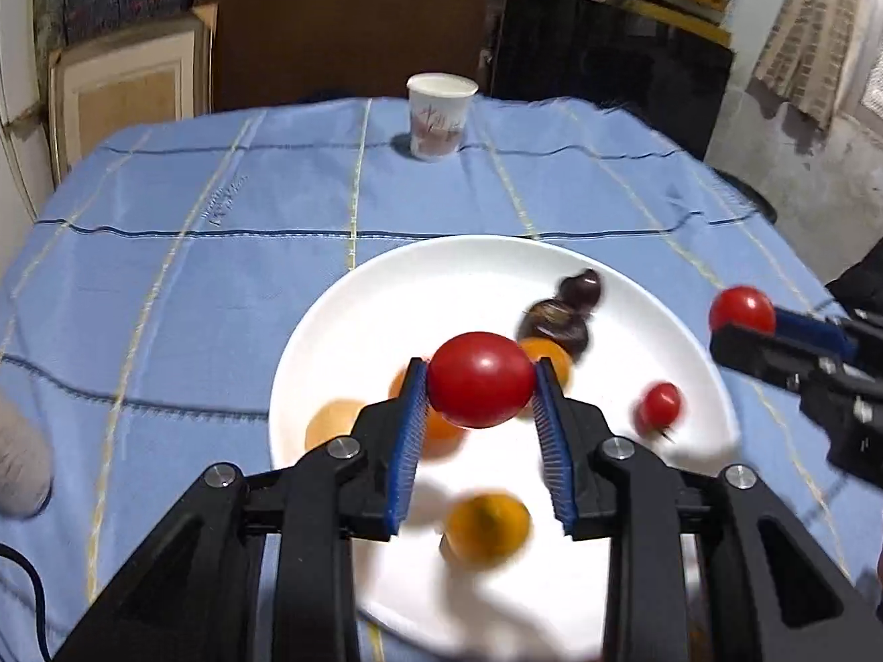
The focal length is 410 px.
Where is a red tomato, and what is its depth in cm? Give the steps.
Location: (483, 379)
Endpoints: (426, 379), (535, 379)
Size in pixels = 535 − 426 = 109 px
True size ≈ 3.1 cm
Depth = focal length × true size / size in pixels = 410 × 3.1 / 109 = 11.7 cm
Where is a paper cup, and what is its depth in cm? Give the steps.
Location: (438, 95)
Endpoints: (410, 117), (467, 114)
Size in pixels = √((467 − 410)² + (117 − 114)²) = 57 px
True size ≈ 5.9 cm
Depth = focal length × true size / size in pixels = 410 × 5.9 / 57 = 42.4 cm
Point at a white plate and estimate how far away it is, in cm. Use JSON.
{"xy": [393, 309], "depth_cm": 24.9}
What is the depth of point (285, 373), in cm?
18.2
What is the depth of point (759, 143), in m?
1.343
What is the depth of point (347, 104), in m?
0.518
